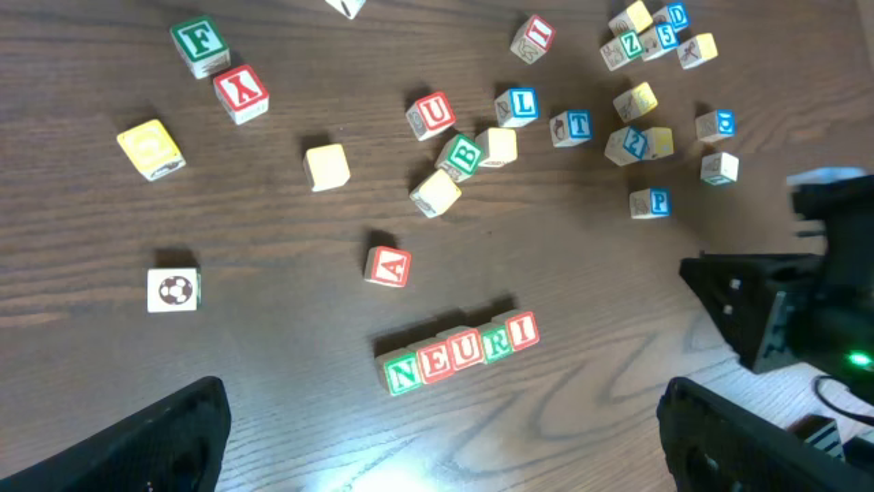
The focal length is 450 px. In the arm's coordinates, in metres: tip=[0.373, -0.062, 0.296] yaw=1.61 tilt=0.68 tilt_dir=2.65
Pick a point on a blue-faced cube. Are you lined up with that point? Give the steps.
Blue-faced cube: at (516, 108)
Spot straight below the gripper: (299, 324)
Offset right in the picture ≈ 0.191 m
Offset up in the picture ≈ 0.209 m
Picture right, in the arm's axes = (cos(yaw), sin(yaw)) = (cos(1.61), sin(1.61)) = (-0.039, 0.999)
Picture up, in the arm's axes = (-sin(yaw), cos(yaw)) = (-0.999, -0.039)
Move = offset right * picture right + offset up * picture up = 0.191 * (-0.039, 0.999) + 0.209 * (-0.999, -0.039) = (-0.216, 0.183) m
Goal = tip + move = (0.373, -0.062) + (-0.216, 0.183) = (0.157, 0.121) m
Distance to move = sqrt((-0.216)^2 + 0.183^2) = 0.283 m
Lined up (within 0.02 m)? 0.283 >= 0.02, so no
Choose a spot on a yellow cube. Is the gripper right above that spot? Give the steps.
Yellow cube: at (325, 166)
Spot straight below the gripper: (299, 324)
Offset right in the picture ≈ 0.012 m
Offset up in the picture ≈ 0.130 m
Picture right, in the arm's axes = (cos(yaw), sin(yaw)) = (cos(1.61), sin(1.61)) = (-0.039, 0.999)
Picture up, in the arm's axes = (-sin(yaw), cos(yaw)) = (-0.999, -0.039)
Move = offset right * picture right + offset up * picture up = 0.012 * (-0.039, 0.999) + 0.130 * (-0.999, -0.039) = (-0.130, 0.007) m
Goal = tip + move = (0.373, -0.062) + (-0.130, 0.007) = (0.243, -0.055) m
Distance to move = sqrt((-0.130)^2 + 0.007^2) = 0.130 m
Lined up (within 0.02 m)? 0.130 >= 0.02, so no
